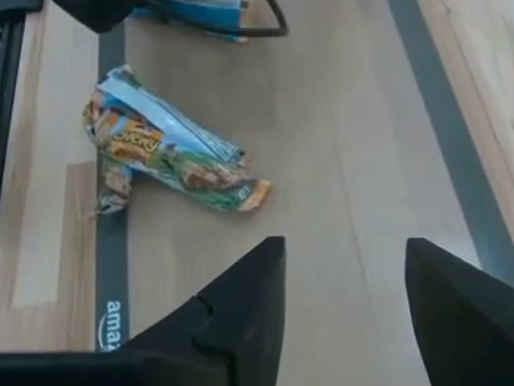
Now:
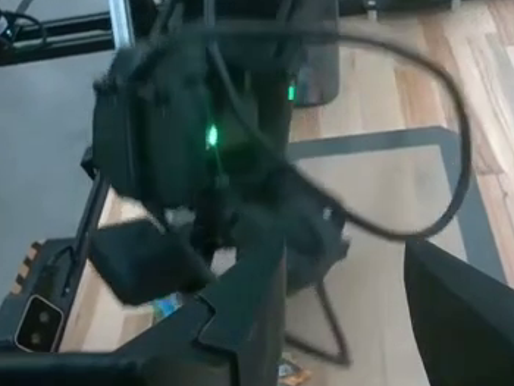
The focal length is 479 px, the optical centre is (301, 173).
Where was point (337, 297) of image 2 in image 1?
[288, 122]
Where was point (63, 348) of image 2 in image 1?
[3, 206]
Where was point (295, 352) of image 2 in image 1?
[252, 177]
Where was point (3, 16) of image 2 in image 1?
out of view
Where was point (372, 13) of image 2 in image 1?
out of view
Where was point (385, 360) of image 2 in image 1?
[342, 172]
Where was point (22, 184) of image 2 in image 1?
out of view
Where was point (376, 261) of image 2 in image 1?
[325, 85]
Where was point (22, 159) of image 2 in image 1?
out of view
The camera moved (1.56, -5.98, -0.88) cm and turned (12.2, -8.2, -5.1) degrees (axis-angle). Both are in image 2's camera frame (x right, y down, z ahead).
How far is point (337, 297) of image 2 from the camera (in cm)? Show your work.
Match in image 1: (288, 122)
Lens distortion: small
Corrected for the turn = (288, 122) rotated by (-12.2, 8.2, 5.1) degrees = (357, 227)
Parallax in y = 227 − 297 = -70 px
Pixels from centre = 227 − 173 = 54 px
Depth = (focal length × move down − pixels from centre × move ahead) ÷ parallax = (479 × (-5.98) − 54 × (-0.88)) ÷ (-70) = (-2864.42 − (-47.52)) ÷ (-70) = -2816.9 ÷ (-70) = 40.2 cm
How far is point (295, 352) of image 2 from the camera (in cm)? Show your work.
Match in image 1: (252, 177)
Lens distortion: small
Corrected for the turn = (252, 177) rotated by (-12.2, 8.2, 5.1) degrees = (316, 279)
Parallax in y = 279 − 352 = -73 px
Pixels from centre = 279 − 173 = 106 px
Depth = (focal length × move down − pixels from centre × move ahead) ÷ parallax = (479 × (-5.98) − 106 × (-0.88)) ÷ (-73) = (-2864.42 − (-93.28)) ÷ (-73) = -2771.14 ÷ (-73) = 38.0 cm
